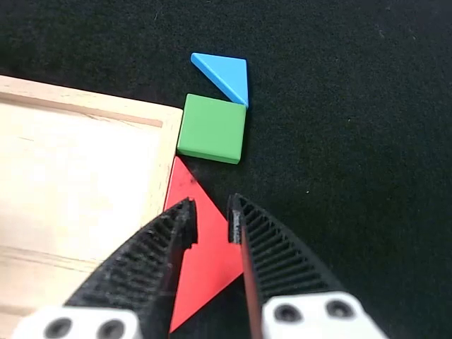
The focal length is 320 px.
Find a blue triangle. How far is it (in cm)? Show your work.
Position in the image: (227, 74)
Opposite edges: (214, 85), (240, 59)
Span in the image = √((240 - 214)² + (85 - 59)²) = 37 px
True span ≈ 2.3 cm
Distance from the camera = focal length · true span / span in the image = 320 · 2.3 / 37 = 19.9 cm
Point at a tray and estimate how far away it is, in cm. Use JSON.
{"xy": [92, 105], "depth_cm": 17.6}
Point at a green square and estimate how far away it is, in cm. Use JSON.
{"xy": [212, 129], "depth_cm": 17.9}
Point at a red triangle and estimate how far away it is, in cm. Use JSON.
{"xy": [212, 265], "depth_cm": 15.8}
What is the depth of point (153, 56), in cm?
20.1
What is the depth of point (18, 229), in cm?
15.4
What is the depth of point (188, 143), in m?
0.174
